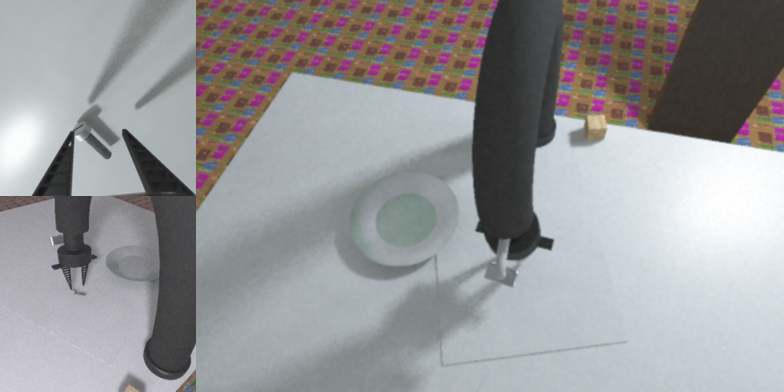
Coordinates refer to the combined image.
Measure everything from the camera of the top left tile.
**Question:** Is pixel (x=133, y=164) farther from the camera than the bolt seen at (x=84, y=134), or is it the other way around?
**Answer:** pixel (x=133, y=164)

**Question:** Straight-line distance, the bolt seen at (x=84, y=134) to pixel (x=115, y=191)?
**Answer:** 3.8 inches

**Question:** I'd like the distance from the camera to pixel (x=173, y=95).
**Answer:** 4.7 inches

